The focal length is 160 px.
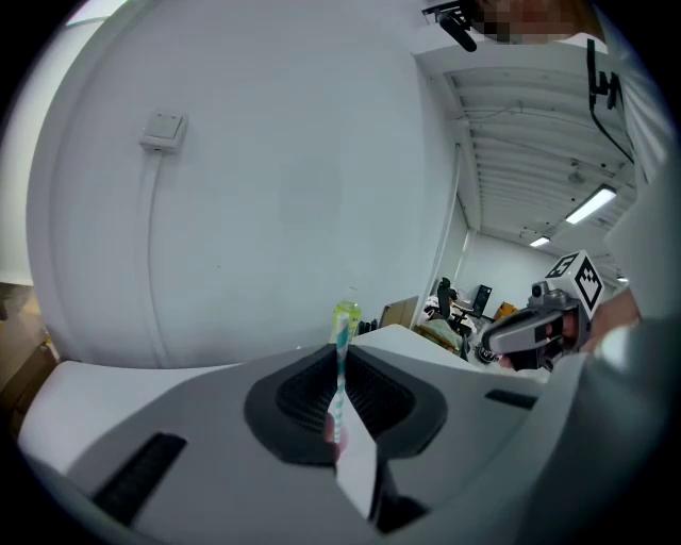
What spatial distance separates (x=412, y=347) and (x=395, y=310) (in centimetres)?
56.9

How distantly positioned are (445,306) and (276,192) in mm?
2942

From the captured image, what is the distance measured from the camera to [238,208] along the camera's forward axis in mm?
327

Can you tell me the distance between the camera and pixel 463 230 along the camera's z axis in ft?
12.49

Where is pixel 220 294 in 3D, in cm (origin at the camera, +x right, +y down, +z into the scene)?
(-30.5, 6.0, 35.2)

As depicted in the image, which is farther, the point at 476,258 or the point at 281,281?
the point at 476,258

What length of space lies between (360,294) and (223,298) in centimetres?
56.1

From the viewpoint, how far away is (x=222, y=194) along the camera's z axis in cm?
29.3

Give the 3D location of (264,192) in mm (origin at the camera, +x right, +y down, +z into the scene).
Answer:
(-189, -196, 354)

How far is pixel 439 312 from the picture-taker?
7.866ft

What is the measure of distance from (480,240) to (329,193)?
20.842ft

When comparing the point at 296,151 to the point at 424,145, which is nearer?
the point at 296,151

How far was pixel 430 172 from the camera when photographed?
96.4 cm

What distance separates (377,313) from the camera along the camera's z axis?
942 mm

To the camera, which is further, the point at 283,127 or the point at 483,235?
the point at 483,235

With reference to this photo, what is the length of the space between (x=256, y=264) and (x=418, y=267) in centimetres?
121.0

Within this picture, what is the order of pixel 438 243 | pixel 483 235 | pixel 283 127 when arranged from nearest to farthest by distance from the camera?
pixel 283 127 → pixel 438 243 → pixel 483 235

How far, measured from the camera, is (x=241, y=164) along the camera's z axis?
295mm

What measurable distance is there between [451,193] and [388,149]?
1.38 meters

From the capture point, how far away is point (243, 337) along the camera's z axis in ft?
1.38

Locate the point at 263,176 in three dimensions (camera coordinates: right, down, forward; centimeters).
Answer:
(-18.9, -23.3, 33.8)

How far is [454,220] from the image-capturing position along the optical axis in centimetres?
277.7

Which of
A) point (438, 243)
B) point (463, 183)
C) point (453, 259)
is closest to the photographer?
point (438, 243)
